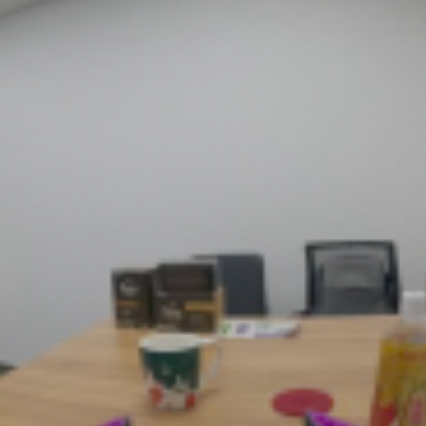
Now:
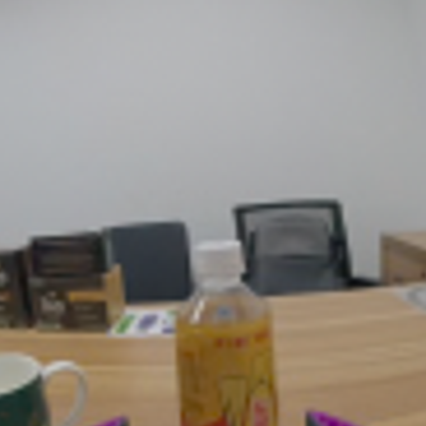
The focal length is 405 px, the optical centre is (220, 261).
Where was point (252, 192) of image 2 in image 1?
[318, 229]
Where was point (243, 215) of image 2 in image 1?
[312, 251]
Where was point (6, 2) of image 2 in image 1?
[100, 44]
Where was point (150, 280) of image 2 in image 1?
[229, 302]
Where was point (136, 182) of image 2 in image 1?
[220, 217]
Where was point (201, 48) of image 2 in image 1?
[278, 101]
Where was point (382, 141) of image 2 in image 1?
out of view
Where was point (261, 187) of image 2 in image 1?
[328, 226]
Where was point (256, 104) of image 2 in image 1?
[326, 152]
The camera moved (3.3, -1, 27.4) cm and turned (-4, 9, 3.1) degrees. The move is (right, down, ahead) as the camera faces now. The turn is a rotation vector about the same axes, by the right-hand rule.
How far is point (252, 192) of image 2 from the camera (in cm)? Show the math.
In image 1: (318, 229)
Lens distortion: small
Corrected for the turn = (318, 229) rotated by (4, -9, -3.1) degrees = (251, 198)
Disparity in y = 198 - 192 = 6 px, too small to triangulate
Estimated depth ≈ 181.1 cm
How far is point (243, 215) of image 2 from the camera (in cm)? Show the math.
In image 1: (312, 251)
Lens distortion: small
Corrected for the turn = (312, 251) rotated by (4, -9, -3.1) degrees = (246, 220)
Disparity in y = 220 - 215 = 5 px, too small to triangulate
Estimated depth ≈ 148.7 cm
